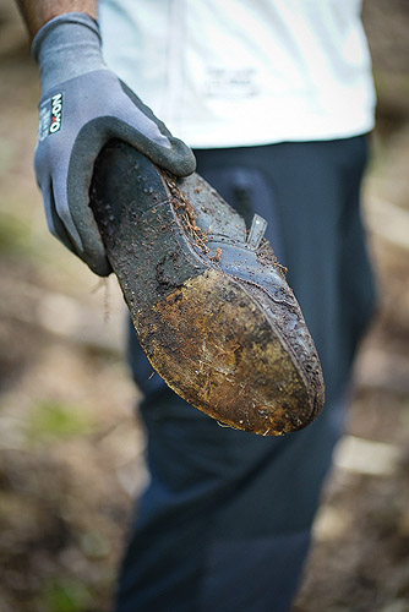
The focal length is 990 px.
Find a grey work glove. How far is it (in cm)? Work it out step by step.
Pixel: (86, 130)
Opposite edges: (78, 12), (101, 274)
Apparent size = sqrt((101 - 78)^2 + (274 - 12)^2) = 263 px
Real size ≈ 20.8 cm
Depth = focal length * real size / apparent size = 990 * 20.8 / 263 = 78.3 cm
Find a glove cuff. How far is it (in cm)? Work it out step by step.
Pixel: (67, 48)
Opposite edges: (42, 91), (92, 18)
Apparent size = sqrt((92 - 42)^2 + (91 - 18)^2) = 88 px
Real size ≈ 7.2 cm
Depth = focal length * real size / apparent size = 990 * 7.2 / 88 = 81.0 cm
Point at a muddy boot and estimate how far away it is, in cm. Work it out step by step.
Pixel: (206, 295)
Opposite edges: (105, 148), (294, 430)
Apparent size = sqrt((294 - 105)^2 + (430 - 148)^2) = 339 px
Real size ≈ 25.0 cm
Depth = focal length * real size / apparent size = 990 * 25.0 / 339 = 73.0 cm
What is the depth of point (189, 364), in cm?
72.0
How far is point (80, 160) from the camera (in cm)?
76.8
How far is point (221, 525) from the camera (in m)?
0.98
